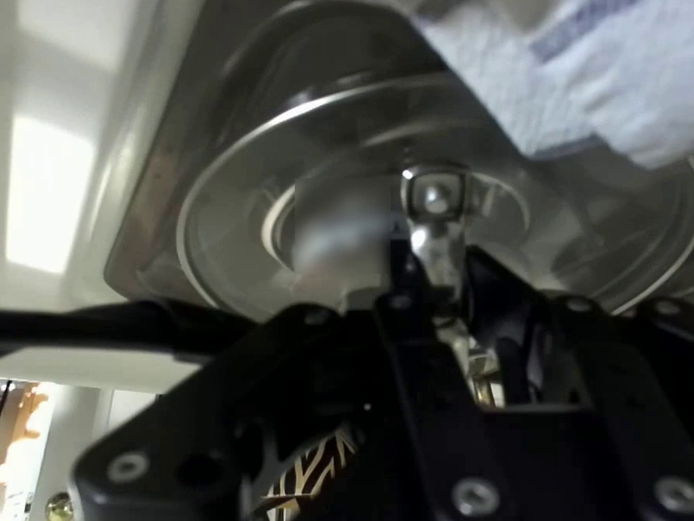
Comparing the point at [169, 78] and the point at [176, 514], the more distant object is the point at [169, 78].
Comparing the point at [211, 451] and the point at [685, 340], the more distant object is the point at [685, 340].
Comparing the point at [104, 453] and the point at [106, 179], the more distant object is the point at [106, 179].
